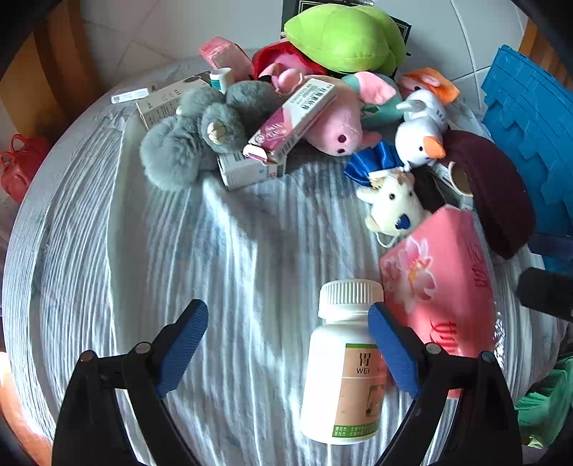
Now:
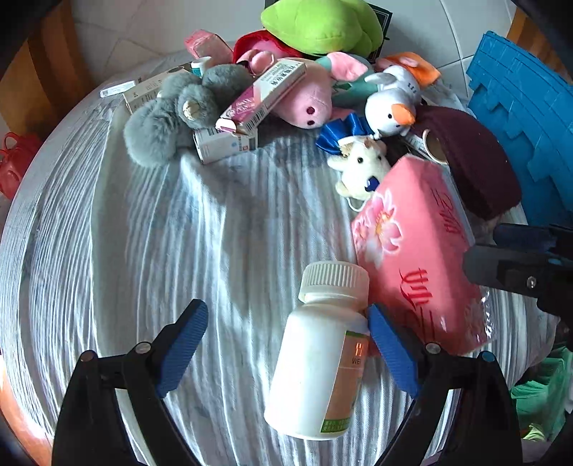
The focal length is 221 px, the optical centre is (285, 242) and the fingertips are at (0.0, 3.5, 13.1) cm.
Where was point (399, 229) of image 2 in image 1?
[433, 280]
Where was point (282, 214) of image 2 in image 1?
[313, 249]
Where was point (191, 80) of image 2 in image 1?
[214, 97]
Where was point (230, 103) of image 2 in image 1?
[258, 126]
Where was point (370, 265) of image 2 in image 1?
[399, 307]
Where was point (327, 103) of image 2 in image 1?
[358, 131]
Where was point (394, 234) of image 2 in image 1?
[428, 284]
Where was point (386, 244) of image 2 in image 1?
[419, 292]
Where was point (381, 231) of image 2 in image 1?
[414, 278]
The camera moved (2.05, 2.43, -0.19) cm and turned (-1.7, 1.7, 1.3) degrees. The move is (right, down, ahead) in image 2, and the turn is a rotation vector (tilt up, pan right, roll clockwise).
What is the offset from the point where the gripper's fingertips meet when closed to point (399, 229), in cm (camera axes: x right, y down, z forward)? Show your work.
Same point in image 1: (433, 280)
Lens distortion: too large to triangulate
Depth ~ 11.3 cm
Right of the camera ~ 6.4 cm
Down from the camera ~ -0.7 cm
From the fingertips = (right, down, depth) - fingertips = (6.4, -0.7, 11.3) - (0.0, 3.5, 13.1) = (6.4, -4.2, -1.8) cm
Would the fingertips close on that exact spot? no
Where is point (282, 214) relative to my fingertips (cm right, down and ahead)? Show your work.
Same point in image 1: (313, 249)
Lens distortion: small
Corrected for the turn = (313, 249) rotated by (1.7, -1.7, -1.3) degrees = (306, 242)
Shift in y = 242 - 214 = 28 px
Pixels from centre = 242 - 242 = 0 px
Depth = (focal length * move down - pixels from centre * move ahead) / shift = (221 * 2.43 - 0 * (-0.19)) / 28 = (537.03 - 0) / 28 = 537.03 / 28 = 19.2 cm
Right of the camera = (x - centre x) * depth / focal length = (282 - 285) * 19.2 / 221 = -0.3 cm
Down from the camera = (y - centre y) * depth / focal length = (214 - 242) * 19.2 / 221 = -2.4 cm
From the fingertips = (right, down, depth) - fingertips = (-0.3, -2.4, 19.2) - (0.0, 3.5, 13.1) = (-0.3, -5.9, 6.1) cm
Would the fingertips close on that exact spot? no
